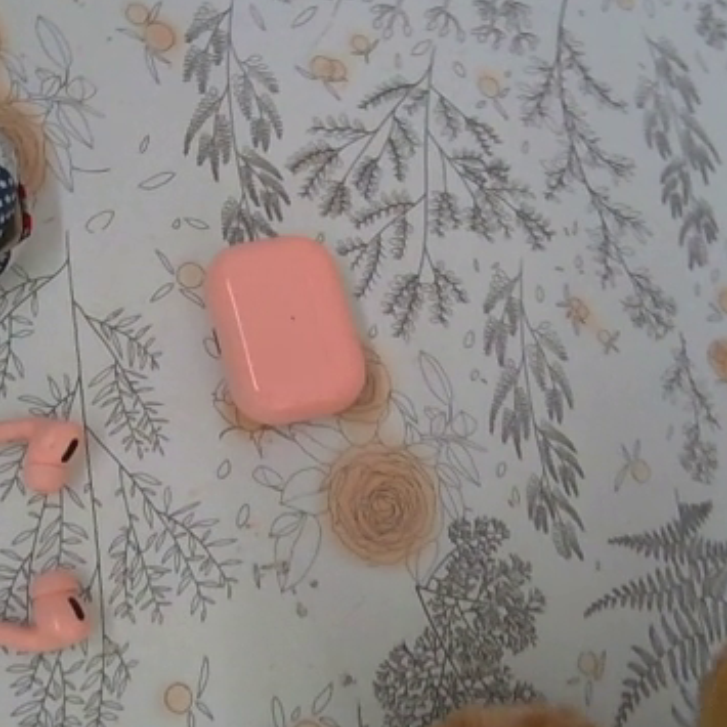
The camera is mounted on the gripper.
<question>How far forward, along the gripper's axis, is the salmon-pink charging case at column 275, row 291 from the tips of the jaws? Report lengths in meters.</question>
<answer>Around 0.175 m to go.</answer>
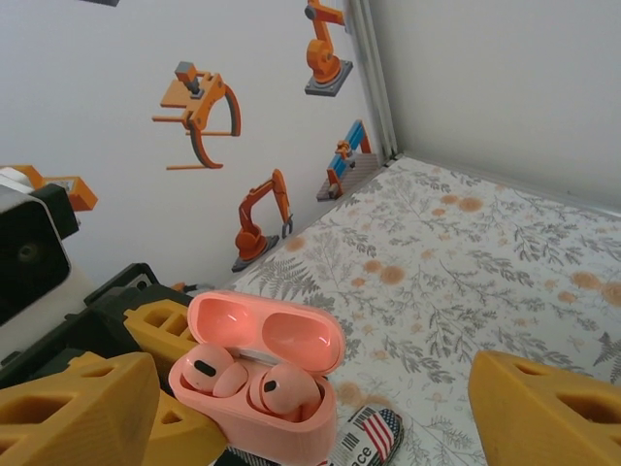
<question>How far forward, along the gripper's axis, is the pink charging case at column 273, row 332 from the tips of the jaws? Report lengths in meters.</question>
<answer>Around 0.033 m to go.</answer>
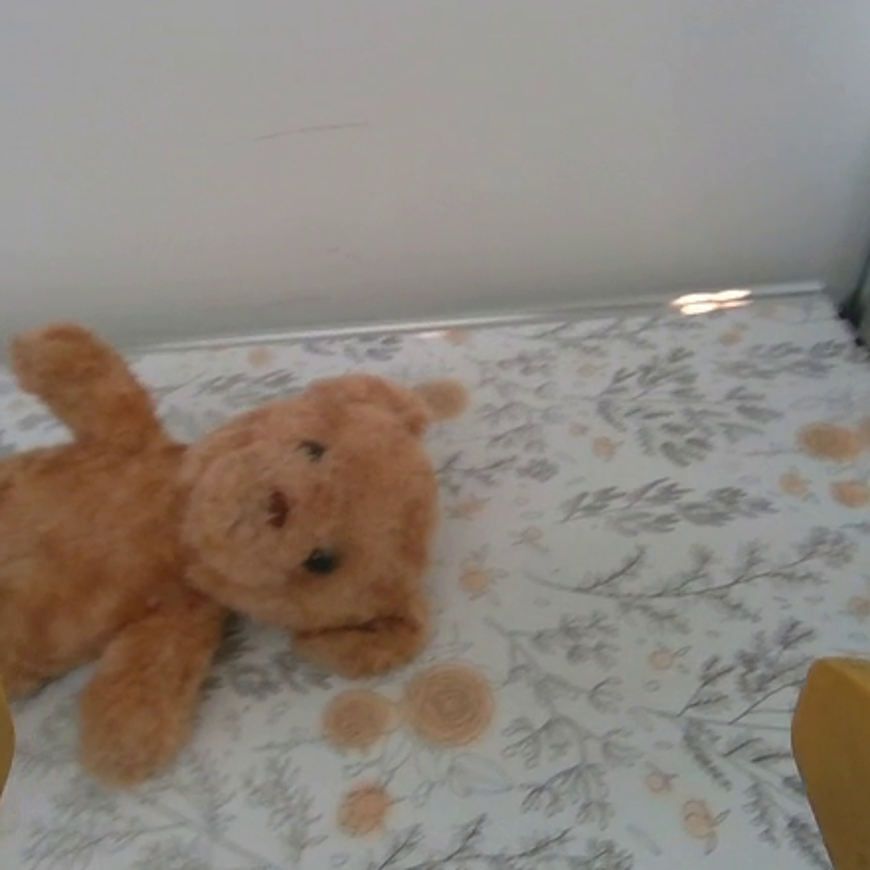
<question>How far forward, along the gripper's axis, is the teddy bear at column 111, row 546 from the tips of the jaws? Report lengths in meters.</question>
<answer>Around 0.209 m to go.</answer>
